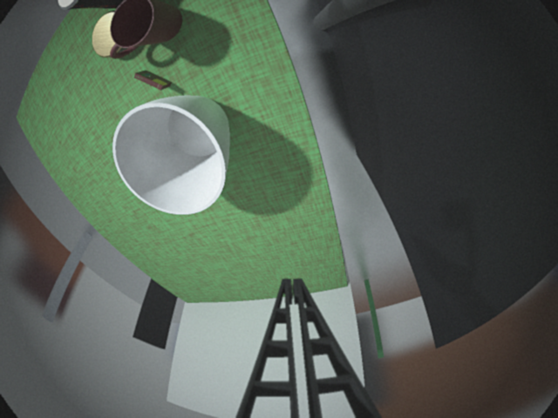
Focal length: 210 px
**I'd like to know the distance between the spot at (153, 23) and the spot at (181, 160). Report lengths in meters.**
0.243 meters

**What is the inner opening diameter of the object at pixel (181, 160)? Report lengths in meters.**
0.158 meters

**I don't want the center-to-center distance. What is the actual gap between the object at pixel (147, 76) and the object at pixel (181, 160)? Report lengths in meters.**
0.023 meters

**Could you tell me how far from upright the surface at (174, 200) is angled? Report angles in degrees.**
6°

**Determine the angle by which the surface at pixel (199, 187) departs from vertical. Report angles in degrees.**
10°

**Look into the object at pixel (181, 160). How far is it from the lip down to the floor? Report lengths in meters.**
0.127 meters

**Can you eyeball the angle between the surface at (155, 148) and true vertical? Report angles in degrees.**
12°

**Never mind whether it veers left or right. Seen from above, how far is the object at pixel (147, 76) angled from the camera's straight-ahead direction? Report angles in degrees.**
56°

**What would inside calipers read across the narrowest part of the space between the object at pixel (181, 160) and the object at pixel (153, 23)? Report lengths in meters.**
0.083 meters

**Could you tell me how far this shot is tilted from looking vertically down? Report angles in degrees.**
43°

